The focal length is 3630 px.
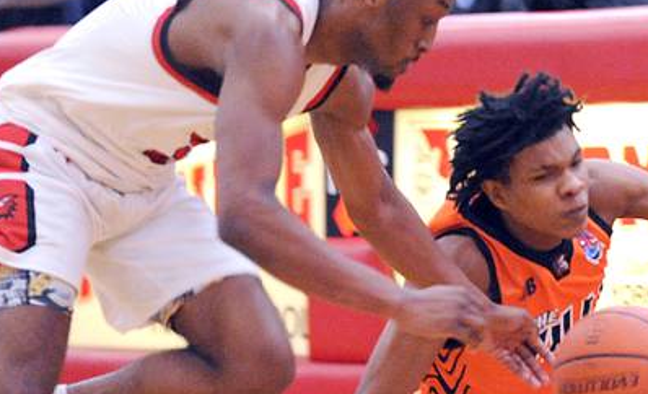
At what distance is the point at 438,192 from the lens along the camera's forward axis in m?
12.6

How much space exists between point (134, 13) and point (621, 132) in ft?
12.9

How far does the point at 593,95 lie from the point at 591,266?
3409 mm

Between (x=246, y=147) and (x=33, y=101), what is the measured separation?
1.22m

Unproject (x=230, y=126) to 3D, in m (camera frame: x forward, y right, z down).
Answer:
(7.43, -0.19, -0.14)

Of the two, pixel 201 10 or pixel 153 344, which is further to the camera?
pixel 153 344

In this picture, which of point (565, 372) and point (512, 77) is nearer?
point (565, 372)

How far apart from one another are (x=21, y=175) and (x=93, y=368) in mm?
5822

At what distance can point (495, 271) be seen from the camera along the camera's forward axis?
8476 millimetres

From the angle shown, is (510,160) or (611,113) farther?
(611,113)

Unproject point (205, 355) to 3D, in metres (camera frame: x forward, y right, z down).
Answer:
(8.56, -0.28, 0.37)

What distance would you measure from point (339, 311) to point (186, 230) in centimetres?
428

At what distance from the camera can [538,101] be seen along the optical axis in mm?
8252

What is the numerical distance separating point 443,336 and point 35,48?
23.0 ft

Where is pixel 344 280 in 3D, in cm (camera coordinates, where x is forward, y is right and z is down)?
(732, 4, 17)

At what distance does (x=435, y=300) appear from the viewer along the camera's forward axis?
7193 mm

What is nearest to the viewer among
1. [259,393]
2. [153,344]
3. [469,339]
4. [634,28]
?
[469,339]

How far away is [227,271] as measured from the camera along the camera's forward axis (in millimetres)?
8634

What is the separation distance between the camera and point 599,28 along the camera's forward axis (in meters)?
12.0

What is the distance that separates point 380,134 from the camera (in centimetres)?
1287

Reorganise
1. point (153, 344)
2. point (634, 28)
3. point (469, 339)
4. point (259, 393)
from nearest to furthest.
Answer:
point (469, 339) → point (259, 393) → point (634, 28) → point (153, 344)

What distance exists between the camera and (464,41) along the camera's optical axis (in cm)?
1247

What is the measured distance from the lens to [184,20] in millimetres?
8099
